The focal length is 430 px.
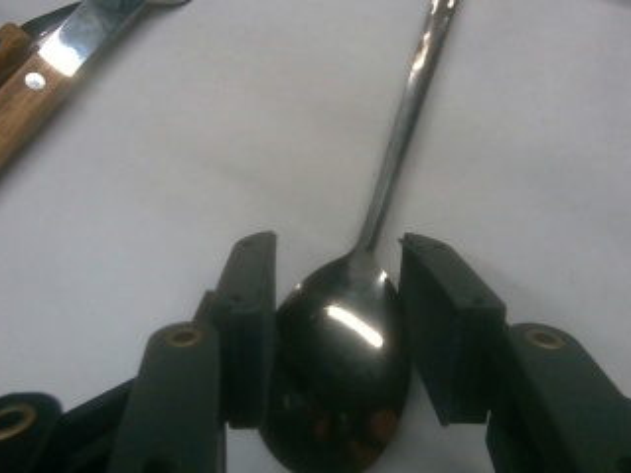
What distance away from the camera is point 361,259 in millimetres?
97

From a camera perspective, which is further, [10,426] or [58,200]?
[58,200]

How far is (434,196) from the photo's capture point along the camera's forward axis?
126mm

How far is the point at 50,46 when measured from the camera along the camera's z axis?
0.484ft

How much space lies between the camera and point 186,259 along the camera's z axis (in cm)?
12.4

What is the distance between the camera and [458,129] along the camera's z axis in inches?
5.37

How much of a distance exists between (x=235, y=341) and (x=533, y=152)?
4.26 inches

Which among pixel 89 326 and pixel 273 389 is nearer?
pixel 273 389

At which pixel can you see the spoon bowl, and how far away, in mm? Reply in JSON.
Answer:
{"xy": [340, 345], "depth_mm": 86}

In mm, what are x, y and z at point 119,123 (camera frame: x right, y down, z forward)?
(-70, -41, 150)

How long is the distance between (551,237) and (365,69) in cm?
8.2

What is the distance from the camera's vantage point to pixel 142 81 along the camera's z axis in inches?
6.24

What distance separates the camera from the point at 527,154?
13.0 centimetres

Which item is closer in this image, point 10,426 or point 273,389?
point 10,426

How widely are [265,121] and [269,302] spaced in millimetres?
82

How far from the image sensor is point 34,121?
143mm

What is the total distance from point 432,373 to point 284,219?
0.065 m

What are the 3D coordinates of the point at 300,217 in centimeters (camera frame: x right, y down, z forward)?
(-0.4, -0.6, 12.7)
